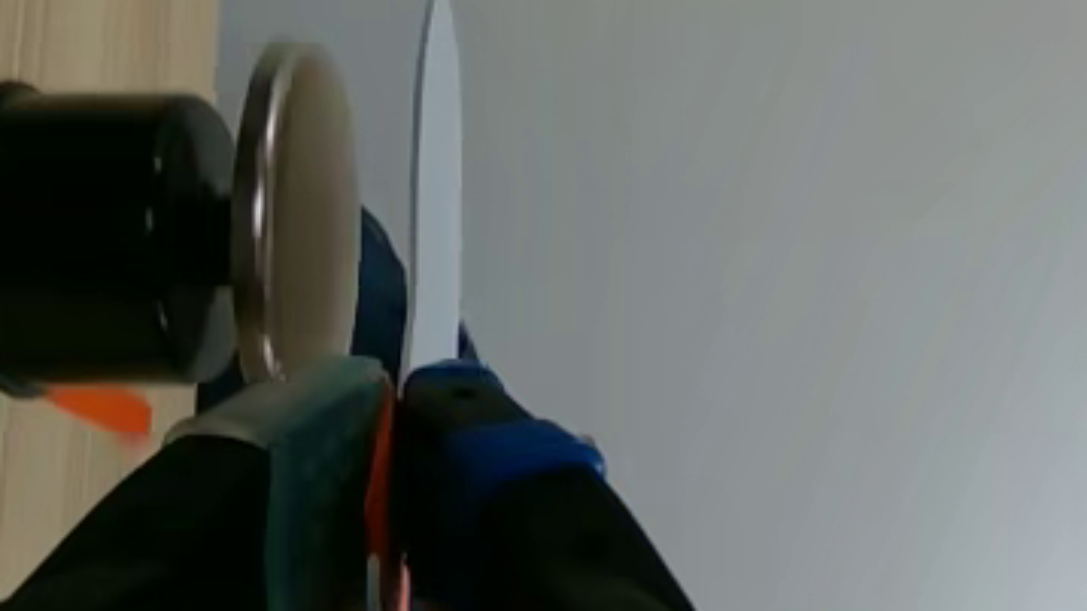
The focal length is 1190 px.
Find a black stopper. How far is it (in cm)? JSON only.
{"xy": [83, 202], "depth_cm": 13.2}
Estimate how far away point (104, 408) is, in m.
0.478
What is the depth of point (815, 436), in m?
1.231
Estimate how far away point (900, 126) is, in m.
1.065
